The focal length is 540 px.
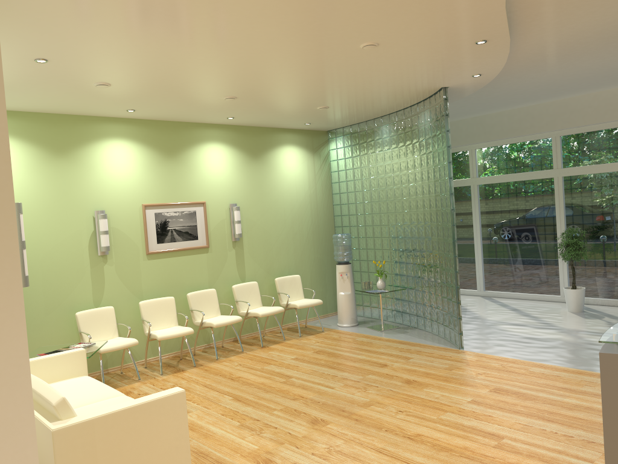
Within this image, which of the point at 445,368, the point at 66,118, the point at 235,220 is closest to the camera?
the point at 445,368

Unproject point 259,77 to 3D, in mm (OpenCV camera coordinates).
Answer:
(-525, -1624, 5638)

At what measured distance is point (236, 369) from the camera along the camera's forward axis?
6.72m

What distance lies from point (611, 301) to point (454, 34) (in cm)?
629

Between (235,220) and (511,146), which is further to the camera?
(511,146)

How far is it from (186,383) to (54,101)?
356 cm

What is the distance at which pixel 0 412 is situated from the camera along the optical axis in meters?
2.58

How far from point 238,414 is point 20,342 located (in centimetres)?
292

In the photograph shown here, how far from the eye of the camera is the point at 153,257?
7.46 metres

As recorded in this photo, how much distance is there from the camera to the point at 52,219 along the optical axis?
6.60 meters

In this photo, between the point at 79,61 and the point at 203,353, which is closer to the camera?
the point at 79,61

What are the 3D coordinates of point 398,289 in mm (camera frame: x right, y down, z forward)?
(1382, 889, 8252)

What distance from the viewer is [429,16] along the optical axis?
4.18 metres

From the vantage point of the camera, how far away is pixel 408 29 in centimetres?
444

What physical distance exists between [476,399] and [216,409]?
254cm

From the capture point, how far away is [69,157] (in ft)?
22.1

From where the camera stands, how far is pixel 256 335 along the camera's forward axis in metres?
8.58

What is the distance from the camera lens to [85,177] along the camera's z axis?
6.87 metres

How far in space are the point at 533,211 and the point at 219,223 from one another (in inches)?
223

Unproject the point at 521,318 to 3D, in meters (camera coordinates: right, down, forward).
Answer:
(3.32, 1.36, 8.39)

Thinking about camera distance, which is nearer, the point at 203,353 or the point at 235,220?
the point at 203,353

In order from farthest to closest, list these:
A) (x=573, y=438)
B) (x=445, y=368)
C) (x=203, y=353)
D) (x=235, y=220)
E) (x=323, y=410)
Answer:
(x=235, y=220), (x=203, y=353), (x=445, y=368), (x=323, y=410), (x=573, y=438)

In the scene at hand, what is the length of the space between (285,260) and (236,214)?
130cm
